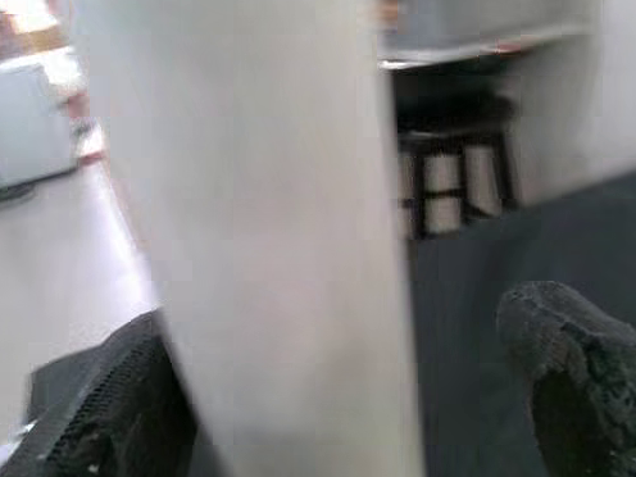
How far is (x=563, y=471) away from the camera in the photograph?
7.2cm

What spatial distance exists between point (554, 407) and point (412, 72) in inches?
33.94

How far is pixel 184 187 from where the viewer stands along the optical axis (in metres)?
0.06

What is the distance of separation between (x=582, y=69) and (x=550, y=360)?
35.74 inches

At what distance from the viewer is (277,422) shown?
0.231 feet

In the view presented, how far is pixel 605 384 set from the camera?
0.07 metres

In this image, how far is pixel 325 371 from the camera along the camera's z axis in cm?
6.9

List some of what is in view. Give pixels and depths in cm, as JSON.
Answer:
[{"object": "leg", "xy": [277, 248], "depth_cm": 6.2}]

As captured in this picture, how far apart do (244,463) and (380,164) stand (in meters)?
0.05

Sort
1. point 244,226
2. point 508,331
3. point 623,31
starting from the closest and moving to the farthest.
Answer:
1. point 244,226
2. point 508,331
3. point 623,31

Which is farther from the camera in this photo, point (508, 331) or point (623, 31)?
point (623, 31)

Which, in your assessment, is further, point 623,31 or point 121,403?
point 623,31

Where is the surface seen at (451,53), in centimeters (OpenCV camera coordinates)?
(21.3, -29.3, 83.2)

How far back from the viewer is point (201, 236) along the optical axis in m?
0.06

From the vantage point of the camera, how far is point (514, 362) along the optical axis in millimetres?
84

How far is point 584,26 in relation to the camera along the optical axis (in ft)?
2.70

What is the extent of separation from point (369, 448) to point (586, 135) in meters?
0.93

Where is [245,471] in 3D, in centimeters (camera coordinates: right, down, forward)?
(-1.1, 3.4, 7.5)
